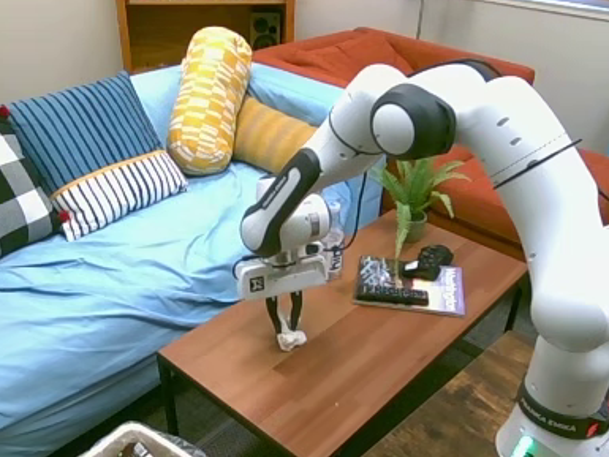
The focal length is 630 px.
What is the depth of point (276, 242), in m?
1.128
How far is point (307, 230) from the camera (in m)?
1.172
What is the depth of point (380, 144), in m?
0.981
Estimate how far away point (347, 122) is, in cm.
97.2
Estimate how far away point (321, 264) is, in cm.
134.1
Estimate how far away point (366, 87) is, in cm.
93.3
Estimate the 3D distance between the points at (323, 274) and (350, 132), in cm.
43.6
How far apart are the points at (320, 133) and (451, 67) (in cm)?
23.8
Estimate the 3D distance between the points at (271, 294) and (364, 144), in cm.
44.7
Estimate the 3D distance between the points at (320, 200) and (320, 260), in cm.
17.2
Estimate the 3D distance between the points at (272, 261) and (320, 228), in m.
0.143
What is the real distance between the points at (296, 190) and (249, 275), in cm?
29.4
